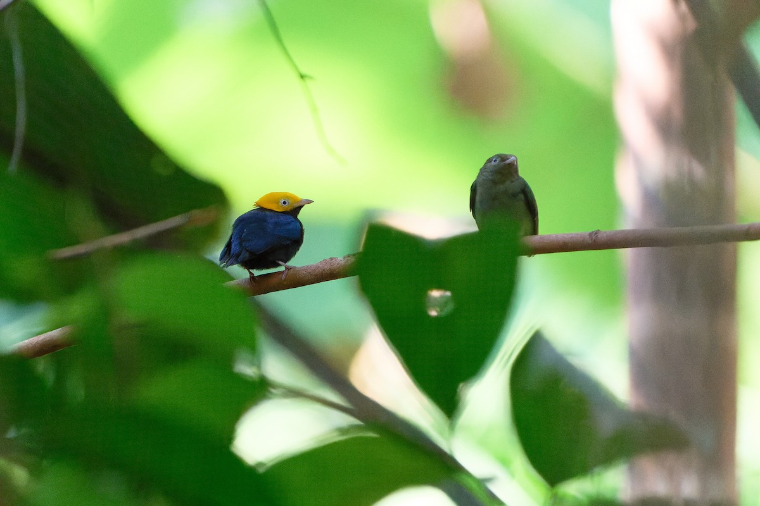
(1) What's the range from the camera to the olive green bird @ (503, 194), in millimeters? No need to be exact. Digits only.
Solution: 585
(2) Estimate the distance between the camera and the blue bird with yellow head @ (266, 234). (in millimeters) No need to be exact. Digits only.
Solution: 481
(3) Which is the more distant of pixel (591, 188) and pixel (676, 303)?
Solution: pixel (591, 188)
